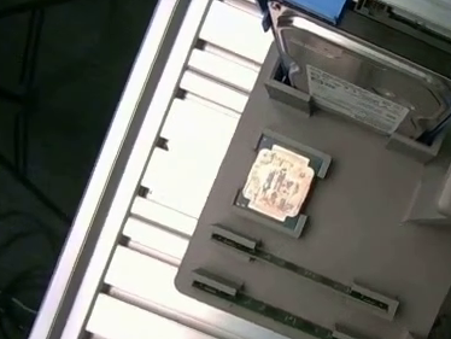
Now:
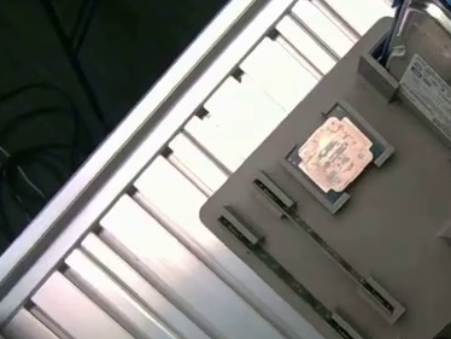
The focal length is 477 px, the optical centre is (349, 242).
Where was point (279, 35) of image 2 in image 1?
[186, 92]
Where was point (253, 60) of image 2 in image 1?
[171, 124]
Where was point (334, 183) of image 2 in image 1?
[288, 210]
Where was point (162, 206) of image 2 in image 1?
[138, 292]
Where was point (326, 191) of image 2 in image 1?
[282, 220]
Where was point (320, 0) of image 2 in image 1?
[212, 46]
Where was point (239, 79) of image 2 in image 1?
[165, 147]
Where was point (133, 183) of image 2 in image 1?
[104, 280]
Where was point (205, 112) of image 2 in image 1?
[145, 190]
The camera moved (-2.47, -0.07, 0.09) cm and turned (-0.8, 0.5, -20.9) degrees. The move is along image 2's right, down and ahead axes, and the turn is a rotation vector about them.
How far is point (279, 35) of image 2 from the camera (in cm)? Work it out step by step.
Match in image 1: (186, 92)
Lens distortion: small
Corrected for the turn = (186, 92) rotated by (0.8, -0.5, 20.9) degrees = (247, 35)
Parallax in x = 247 - 279 = -32 px
Pixels from centre = 247 - 349 = -102 px
Depth = (focal length * move right - pixels from centre * move ahead) / parallax = (477 * (-2.47) - (-102) * 0.09) / (-32) = (-1178.19 - (-9.18)) / (-32) = -1169.01 / (-32) = 36.5 cm
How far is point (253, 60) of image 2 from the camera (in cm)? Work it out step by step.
Match in image 1: (171, 124)
Lens distortion: small
Corrected for the turn = (171, 124) rotated by (0.8, -0.5, 20.9) degrees = (221, 60)
Parallax in x = 221 - 253 = -32 px
Pixels from centre = 221 - 349 = -128 px
Depth = (focal length * move right - pixels from centre * move ahead) / parallax = (477 * (-2.47) - (-128) * 0.09) / (-32) = (-1178.19 - (-11.52)) / (-32) = -1166.67 / (-32) = 36.5 cm
